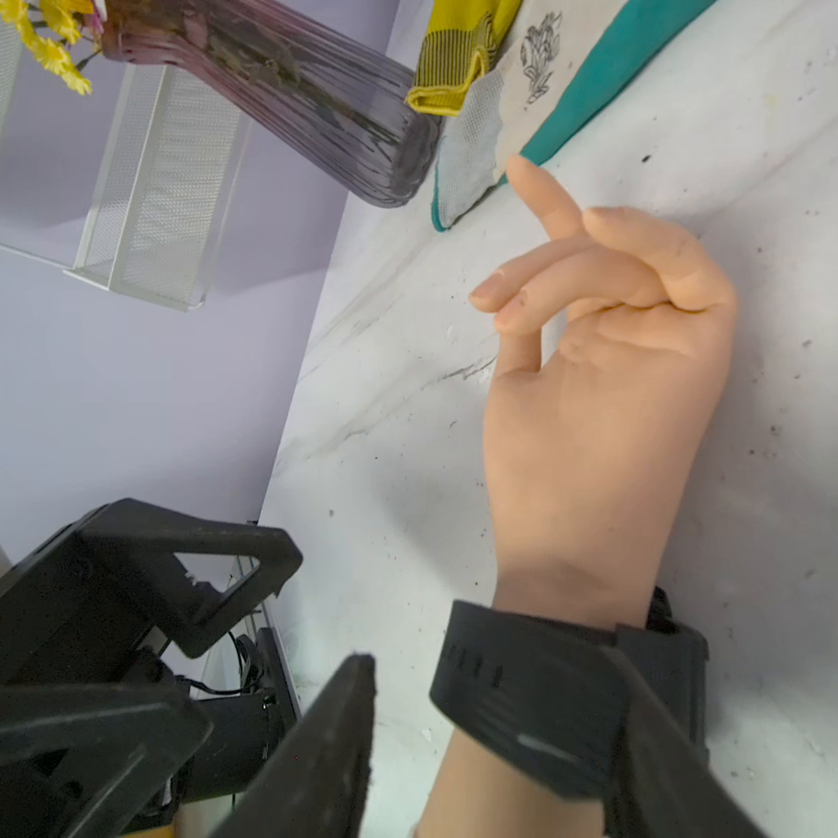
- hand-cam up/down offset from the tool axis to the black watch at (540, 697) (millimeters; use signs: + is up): -3
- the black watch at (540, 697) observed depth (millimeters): 95
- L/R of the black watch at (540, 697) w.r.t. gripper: right
